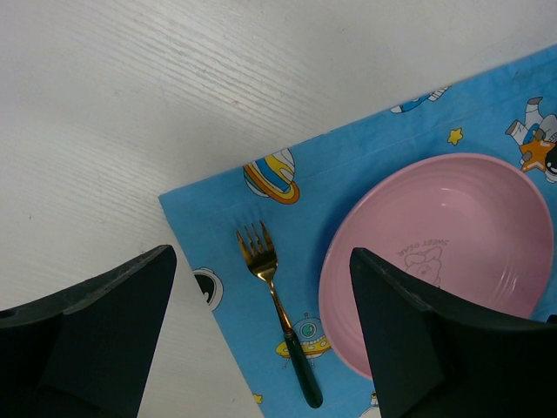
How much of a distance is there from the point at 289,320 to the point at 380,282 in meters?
0.183

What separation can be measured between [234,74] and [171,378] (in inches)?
9.40

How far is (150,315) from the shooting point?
12.2 centimetres

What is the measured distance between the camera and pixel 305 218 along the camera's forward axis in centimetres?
25.5

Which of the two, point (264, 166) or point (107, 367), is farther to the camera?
point (264, 166)

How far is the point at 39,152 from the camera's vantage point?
213 mm

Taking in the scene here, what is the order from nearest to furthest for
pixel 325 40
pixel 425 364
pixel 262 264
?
pixel 425 364
pixel 325 40
pixel 262 264

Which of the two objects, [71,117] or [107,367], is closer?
[107,367]

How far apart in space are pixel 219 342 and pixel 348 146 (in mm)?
183

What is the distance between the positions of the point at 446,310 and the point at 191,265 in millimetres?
201

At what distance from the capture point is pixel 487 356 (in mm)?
55

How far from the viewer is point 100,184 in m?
0.225

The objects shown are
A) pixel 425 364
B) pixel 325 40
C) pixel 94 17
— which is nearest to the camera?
pixel 425 364

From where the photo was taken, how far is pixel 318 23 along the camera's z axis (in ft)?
0.724

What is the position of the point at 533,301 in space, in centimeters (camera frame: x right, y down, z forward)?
(22.0, 7.5, 28.7)

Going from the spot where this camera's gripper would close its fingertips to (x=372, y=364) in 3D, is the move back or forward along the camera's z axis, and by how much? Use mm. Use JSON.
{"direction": "back", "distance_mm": 32}

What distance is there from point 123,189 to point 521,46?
0.998ft

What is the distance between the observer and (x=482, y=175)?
0.837 feet

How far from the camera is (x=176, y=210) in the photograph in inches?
9.36

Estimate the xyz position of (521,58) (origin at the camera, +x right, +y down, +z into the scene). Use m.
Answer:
(0.183, -0.116, 0.250)

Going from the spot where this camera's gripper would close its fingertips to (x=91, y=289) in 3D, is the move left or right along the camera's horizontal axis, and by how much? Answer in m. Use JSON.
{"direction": "left", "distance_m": 0.045}

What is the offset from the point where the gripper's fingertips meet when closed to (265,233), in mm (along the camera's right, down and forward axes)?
(-2, -3, 103)

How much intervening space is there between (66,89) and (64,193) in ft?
0.217

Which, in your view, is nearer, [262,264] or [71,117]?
[71,117]

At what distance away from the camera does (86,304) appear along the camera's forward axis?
0.082 meters

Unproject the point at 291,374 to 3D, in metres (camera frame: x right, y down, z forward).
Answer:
(0.014, 0.140, 0.295)

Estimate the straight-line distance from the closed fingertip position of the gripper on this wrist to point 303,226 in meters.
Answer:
0.111
